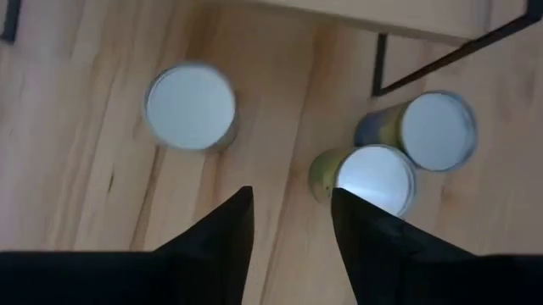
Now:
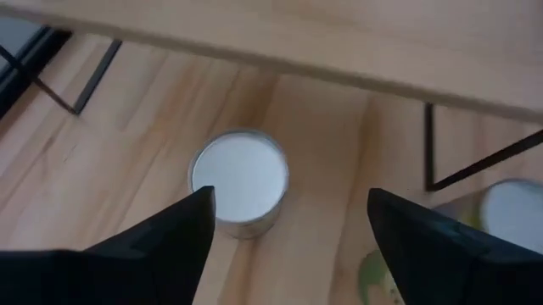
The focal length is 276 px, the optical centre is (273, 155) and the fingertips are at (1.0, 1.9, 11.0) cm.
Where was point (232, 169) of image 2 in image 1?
[185, 101]
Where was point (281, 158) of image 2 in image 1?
[228, 87]
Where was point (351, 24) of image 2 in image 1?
out of view
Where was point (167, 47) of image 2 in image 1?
out of view
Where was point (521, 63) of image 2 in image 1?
out of view
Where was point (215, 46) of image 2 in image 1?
out of view
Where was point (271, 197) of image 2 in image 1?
[225, 122]
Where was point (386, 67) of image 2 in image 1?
out of view
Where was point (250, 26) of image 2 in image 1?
out of view
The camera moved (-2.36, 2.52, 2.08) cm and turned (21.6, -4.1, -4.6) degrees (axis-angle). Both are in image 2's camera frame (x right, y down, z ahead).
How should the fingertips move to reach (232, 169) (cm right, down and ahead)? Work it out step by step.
Same point in image 1: (185, 101)
Lens distortion: small
Corrected for the turn = (185, 101) rotated by (-21.6, 4.1, 4.6) degrees = (207, 200)
Shift in y = 200 - 169 = 31 px
Pixels from centre = 200 - 155 = 45 px
Depth = (focal length * move down - pixels from centre * move ahead) / shift = (276 * 2.52 - 45 * 2.08) / 31 = (695.52 - 93.6) / 31 = 601.92 / 31 = 19.4 cm
Right of the camera = (x - centre x) * depth / focal length = (232 - 273) * 19.4 / 276 = -2.9 cm
Down from the camera = (y - centre y) * depth / focal length = (169 - 155) * 19.4 / 276 = 1.0 cm
From the fingertips = (right, down, depth) - fingertips = (-2.9, 1.0, 19.4) - (1.0, 1.9, 11.0) = (-3.9, -0.9, 8.4) cm
Between the fingers? no
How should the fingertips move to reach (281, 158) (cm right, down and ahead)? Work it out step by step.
Same point in image 1: (228, 87)
Lens distortion: small
Corrected for the turn = (228, 87) rotated by (-21.6, 4.1, 4.6) degrees = (250, 190)
Shift in y = 190 - 158 = 32 px
Pixels from centre = 190 - 155 = 35 px
Depth = (focal length * move down - pixels from centre * move ahead) / shift = (276 * 2.52 - 35 * 2.08) / 32 = (695.52 - 72.8) / 32 = 622.72 / 32 = 19.5 cm
Right of the camera = (x - centre x) * depth / focal length = (281 - 273) * 19.5 / 276 = 0.6 cm
Down from the camera = (y - centre y) * depth / focal length = (158 - 155) * 19.5 / 276 = 0.2 cm
From the fingertips = (right, down, depth) - fingertips = (0.6, 0.2, 19.5) - (1.0, 1.9, 11.0) = (-0.4, -1.7, 8.5) cm
Between the fingers? no
